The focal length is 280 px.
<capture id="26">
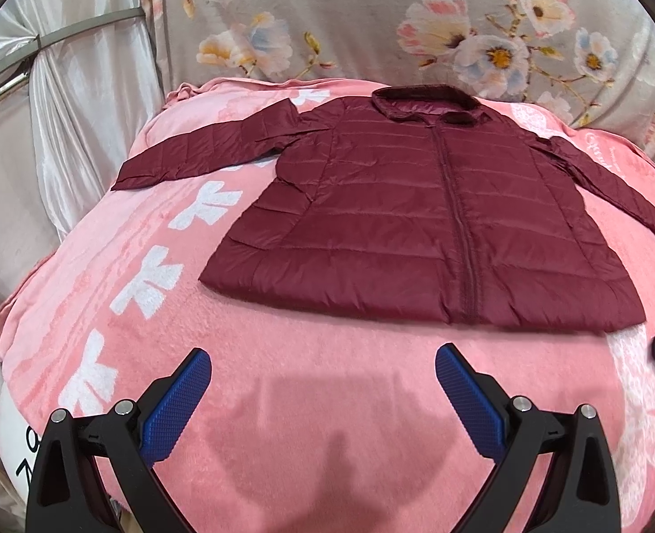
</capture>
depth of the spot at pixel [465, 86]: 0.542 m
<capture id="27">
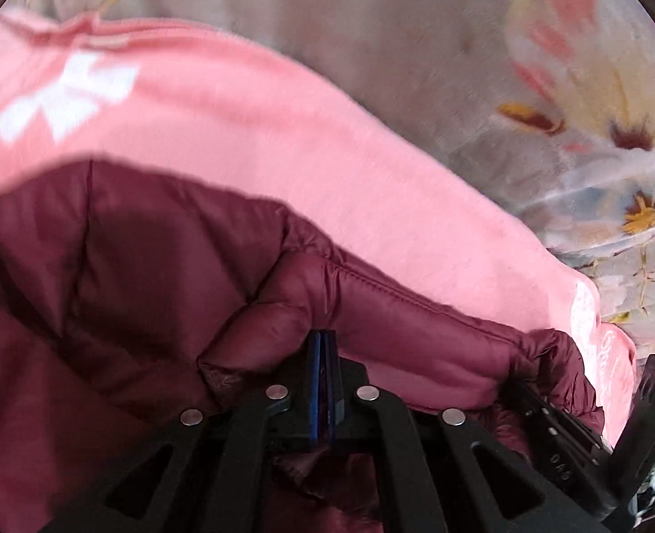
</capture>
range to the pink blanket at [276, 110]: 0.144 m
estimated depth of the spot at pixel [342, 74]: 0.160 m
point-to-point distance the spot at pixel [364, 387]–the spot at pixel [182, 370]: 0.069 m
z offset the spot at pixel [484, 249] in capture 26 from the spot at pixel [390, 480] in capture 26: 0.086 m
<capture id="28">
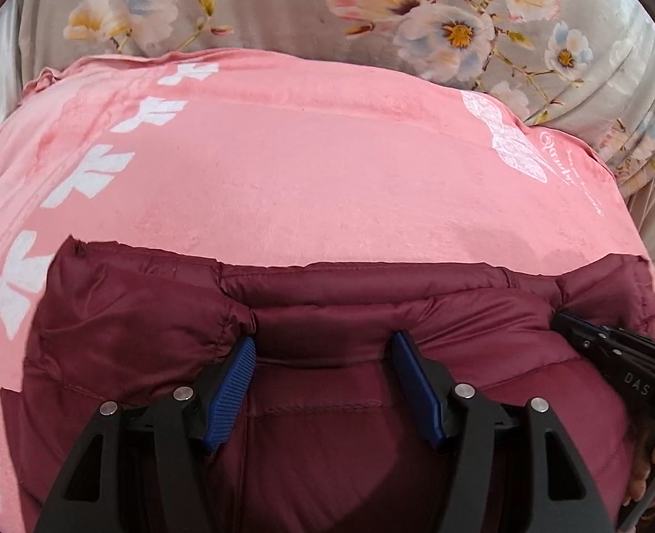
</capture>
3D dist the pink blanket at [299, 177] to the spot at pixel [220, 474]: 0.218 m
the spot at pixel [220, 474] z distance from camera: 0.077 m
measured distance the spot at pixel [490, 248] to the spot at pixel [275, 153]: 0.216 m
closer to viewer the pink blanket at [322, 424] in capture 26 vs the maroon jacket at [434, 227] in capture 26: The pink blanket
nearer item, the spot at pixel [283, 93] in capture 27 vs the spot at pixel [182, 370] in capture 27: The spot at pixel [182, 370] in capture 27
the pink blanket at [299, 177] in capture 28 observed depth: 0.229 m
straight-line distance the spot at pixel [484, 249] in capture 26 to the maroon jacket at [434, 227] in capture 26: 0.056 m
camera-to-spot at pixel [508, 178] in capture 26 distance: 0.323 m
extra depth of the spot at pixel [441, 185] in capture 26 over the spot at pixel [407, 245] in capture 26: 0.077 m
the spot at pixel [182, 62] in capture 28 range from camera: 0.365 m
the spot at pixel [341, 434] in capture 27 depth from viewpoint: 0.065 m
